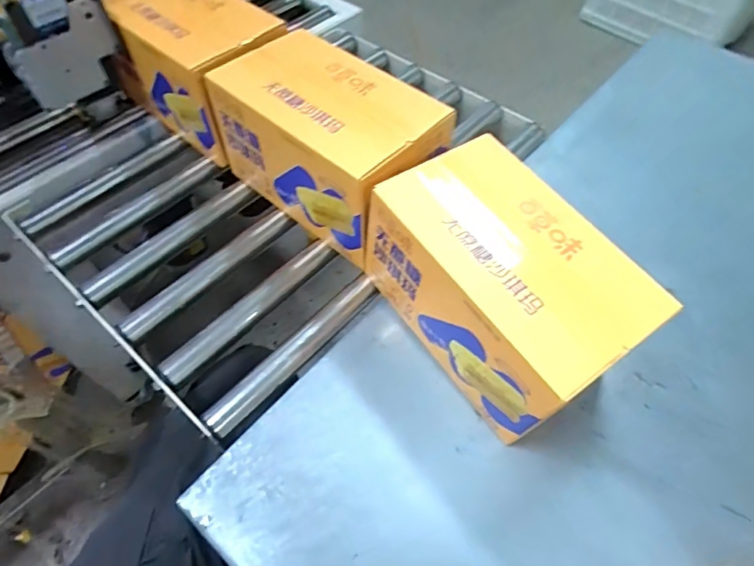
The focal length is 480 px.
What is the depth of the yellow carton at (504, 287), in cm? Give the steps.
Endpoints: (414, 166), (594, 381)
True size ≈ 25.3 cm
Size in pixels = √((594 − 414)² + (381 − 166)²) = 280 px
Distance = focal length × true size / size in pixels = 480 × 25.3 / 280 = 43.4 cm
